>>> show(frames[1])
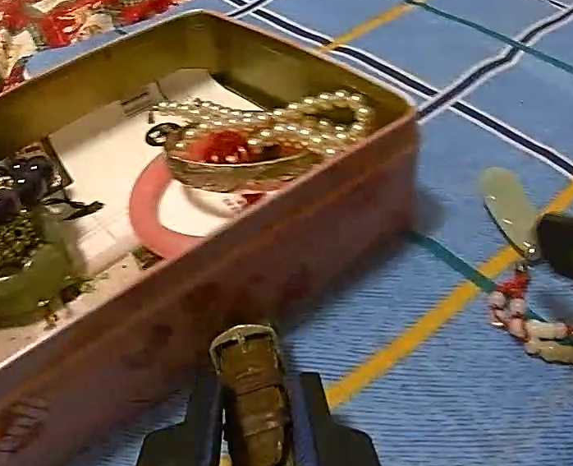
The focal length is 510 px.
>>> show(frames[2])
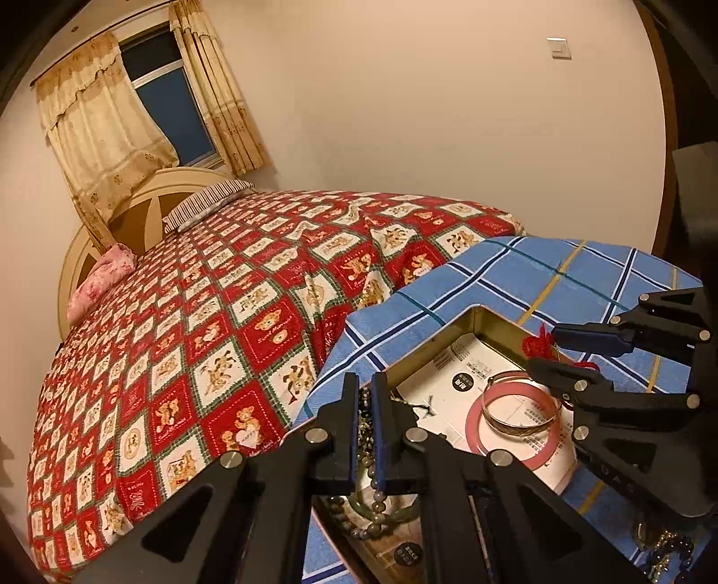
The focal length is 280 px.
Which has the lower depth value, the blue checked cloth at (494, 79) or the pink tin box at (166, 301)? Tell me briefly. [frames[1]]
That would be the pink tin box.
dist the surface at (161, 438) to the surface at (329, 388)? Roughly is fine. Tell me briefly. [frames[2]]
Best guess: 25 centimeters.
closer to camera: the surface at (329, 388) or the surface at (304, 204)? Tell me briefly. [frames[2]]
Going with the surface at (329, 388).
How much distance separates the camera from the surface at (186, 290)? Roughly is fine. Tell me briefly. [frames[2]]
Roughly 62 centimeters from the viewpoint.
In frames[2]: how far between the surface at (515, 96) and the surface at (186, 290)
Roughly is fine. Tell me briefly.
Looks like 142 centimeters.
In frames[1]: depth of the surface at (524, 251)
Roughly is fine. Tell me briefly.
The depth is 17 centimeters.
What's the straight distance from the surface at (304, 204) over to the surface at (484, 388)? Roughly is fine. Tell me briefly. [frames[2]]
Roughly 82 centimeters in a straight line.
